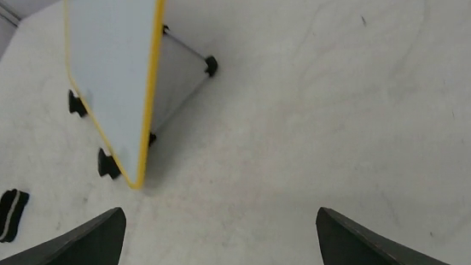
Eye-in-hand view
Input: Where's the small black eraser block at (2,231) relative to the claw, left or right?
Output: left
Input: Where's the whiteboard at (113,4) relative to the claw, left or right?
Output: left
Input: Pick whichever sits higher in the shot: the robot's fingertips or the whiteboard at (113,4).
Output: The whiteboard at (113,4)
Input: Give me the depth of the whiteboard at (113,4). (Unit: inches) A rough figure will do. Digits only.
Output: 12
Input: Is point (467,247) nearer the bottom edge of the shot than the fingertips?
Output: Yes
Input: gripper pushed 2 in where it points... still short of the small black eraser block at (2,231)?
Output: Yes
